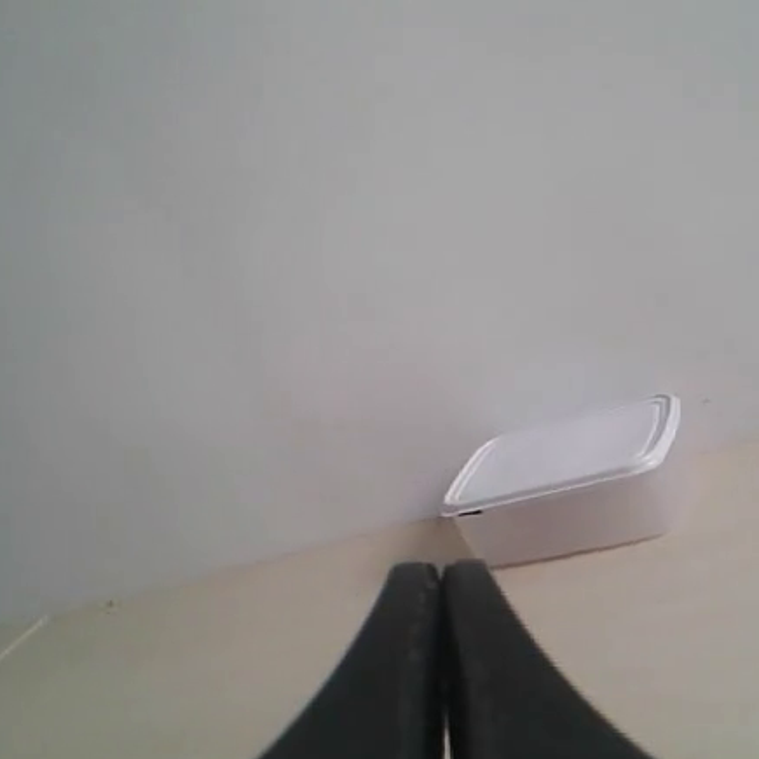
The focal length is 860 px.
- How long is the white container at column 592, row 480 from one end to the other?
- 17.9 cm
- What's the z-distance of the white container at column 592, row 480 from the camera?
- 62.4 cm
